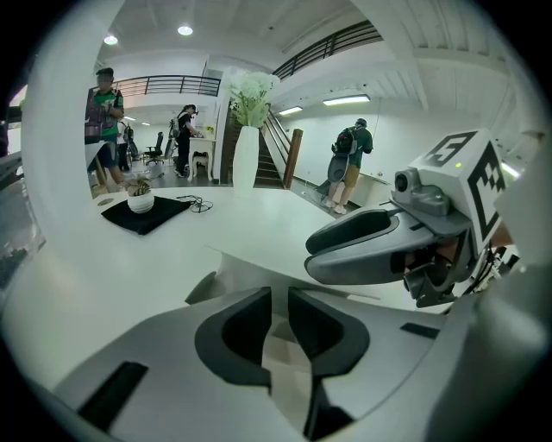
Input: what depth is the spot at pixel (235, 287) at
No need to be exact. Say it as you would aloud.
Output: Fourteen centimetres
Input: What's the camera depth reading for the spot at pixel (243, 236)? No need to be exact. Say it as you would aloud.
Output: Twenty-four centimetres
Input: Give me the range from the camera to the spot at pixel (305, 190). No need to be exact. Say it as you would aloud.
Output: Three hundred seven centimetres
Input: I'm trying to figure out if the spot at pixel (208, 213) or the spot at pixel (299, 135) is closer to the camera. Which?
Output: The spot at pixel (208, 213)
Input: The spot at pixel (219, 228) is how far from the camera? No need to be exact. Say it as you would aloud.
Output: Twenty-four centimetres
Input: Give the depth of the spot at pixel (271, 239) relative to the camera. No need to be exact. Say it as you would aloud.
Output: Twenty-four centimetres
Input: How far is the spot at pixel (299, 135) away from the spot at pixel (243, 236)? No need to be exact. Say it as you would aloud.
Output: Two hundred seventy-seven centimetres
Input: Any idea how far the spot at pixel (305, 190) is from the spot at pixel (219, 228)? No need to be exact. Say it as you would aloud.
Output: Three hundred five centimetres
